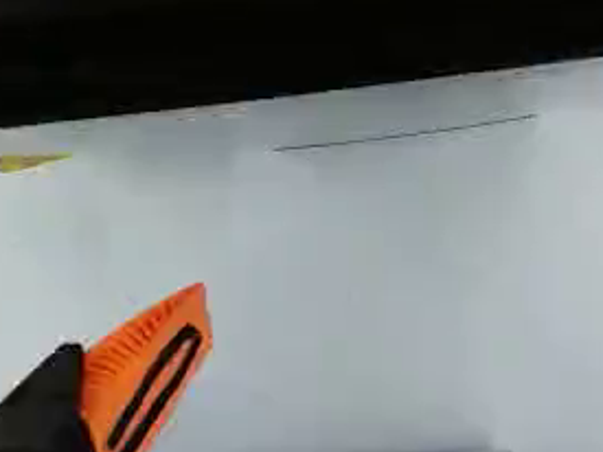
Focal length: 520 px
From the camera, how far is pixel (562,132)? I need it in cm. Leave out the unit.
84.4
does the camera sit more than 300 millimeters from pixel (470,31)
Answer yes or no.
no
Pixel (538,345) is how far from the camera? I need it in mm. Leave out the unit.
904
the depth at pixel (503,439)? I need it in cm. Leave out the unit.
93.8
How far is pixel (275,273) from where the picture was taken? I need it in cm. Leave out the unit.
95.6
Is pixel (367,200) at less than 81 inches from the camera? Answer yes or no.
yes
